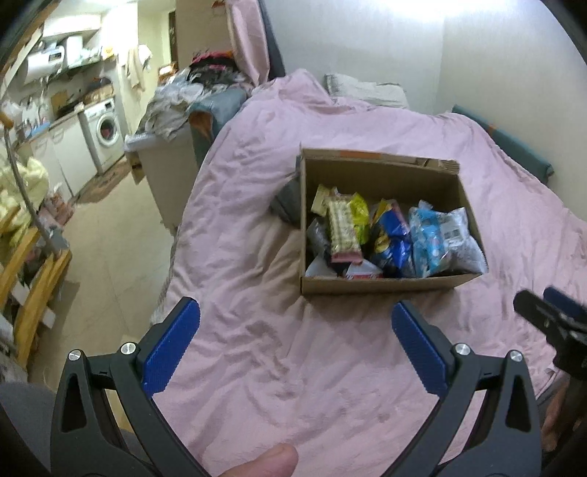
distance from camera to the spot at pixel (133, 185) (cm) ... 149.1
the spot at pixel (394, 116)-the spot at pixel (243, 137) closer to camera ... spot at pixel (243, 137)
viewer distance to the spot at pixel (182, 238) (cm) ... 37.4
